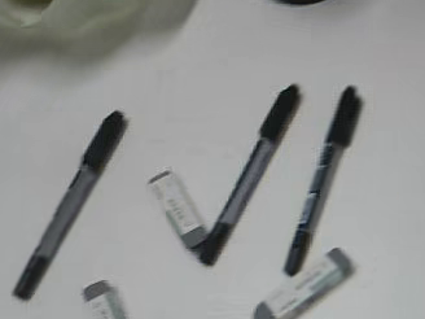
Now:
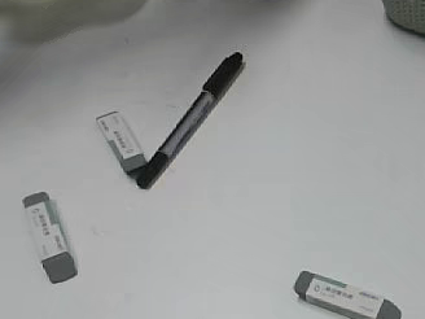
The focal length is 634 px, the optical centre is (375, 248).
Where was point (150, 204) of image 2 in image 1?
[219, 281]
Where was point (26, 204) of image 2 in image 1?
[87, 297]
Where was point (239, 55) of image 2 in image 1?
[294, 87]
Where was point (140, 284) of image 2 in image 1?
out of view
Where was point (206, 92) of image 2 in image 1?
[264, 140]
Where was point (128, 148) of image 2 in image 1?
[186, 220]
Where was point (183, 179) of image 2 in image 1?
[247, 252]
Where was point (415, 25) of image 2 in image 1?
out of view
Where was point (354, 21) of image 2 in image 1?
[423, 23]
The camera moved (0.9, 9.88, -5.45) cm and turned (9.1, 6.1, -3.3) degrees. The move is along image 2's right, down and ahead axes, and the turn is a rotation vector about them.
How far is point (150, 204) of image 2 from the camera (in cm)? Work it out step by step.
Same point in image 1: (219, 281)
Lens distortion: small
With the camera's turn undone = (219, 281) rotated by (-9.1, -6.1, 3.3) degrees = (136, 375)
Disparity in y = 375 - 204 = 171 px
Pixels from centre = 375 - 248 = 127 px
Depth = (focal length · move down - pixels from centre · move ahead) / disparity = (634 · 9.88 - 127 · (-5.45)) / 171 = (6263.92 - (-692.15)) / 171 = 6956.07 / 171 = 40.7 cm
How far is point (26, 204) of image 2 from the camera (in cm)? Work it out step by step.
Same point in image 1: (87, 297)
Lens distortion: small
With the camera's turn undone = (87, 297) rotated by (-9.1, -6.1, 3.3) degrees = (-13, 386)
Disparity in y = 386 - 204 = 182 px
Pixels from centre = 386 - 248 = 138 px
Depth = (focal length · move down - pixels from centre · move ahead) / disparity = (634 · 9.88 - 138 · (-5.45)) / 182 = (6263.92 - (-752.1)) / 182 = 7016.02 / 182 = 38.5 cm
